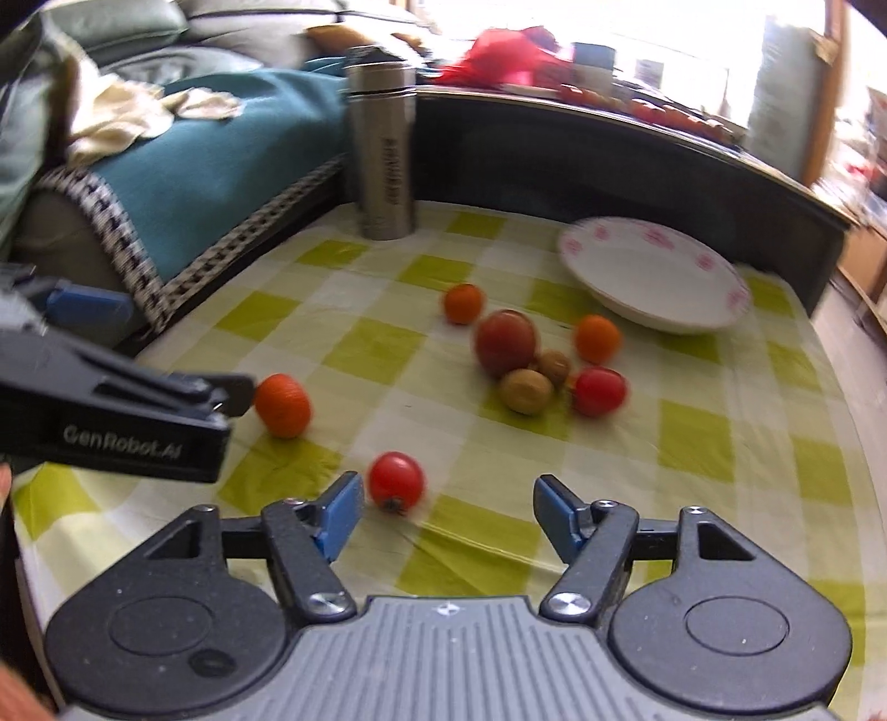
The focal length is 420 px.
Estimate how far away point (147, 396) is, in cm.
9.5
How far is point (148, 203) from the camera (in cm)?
23.8
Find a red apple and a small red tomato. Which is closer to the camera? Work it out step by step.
Red apple: pixel (506, 343), depth ≈ 24.6 cm
Small red tomato: pixel (395, 478), depth ≈ 18.9 cm
Compare the depths: 18.9 < 24.6
Closer: small red tomato
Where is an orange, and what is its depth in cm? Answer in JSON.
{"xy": [283, 405], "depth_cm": 20.9}
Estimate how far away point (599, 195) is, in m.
0.399
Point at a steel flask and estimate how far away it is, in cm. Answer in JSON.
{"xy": [384, 150], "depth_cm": 34.0}
